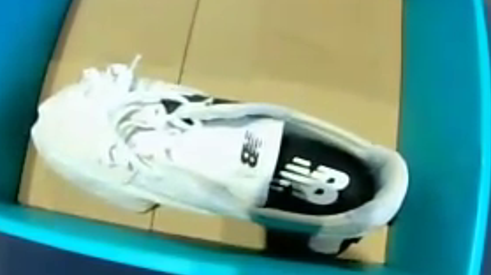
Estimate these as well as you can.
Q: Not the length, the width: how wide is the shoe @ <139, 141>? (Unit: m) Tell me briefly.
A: Approximately 0.072 m.
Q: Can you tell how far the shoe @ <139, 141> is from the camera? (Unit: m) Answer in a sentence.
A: I'd say 0.237 m.
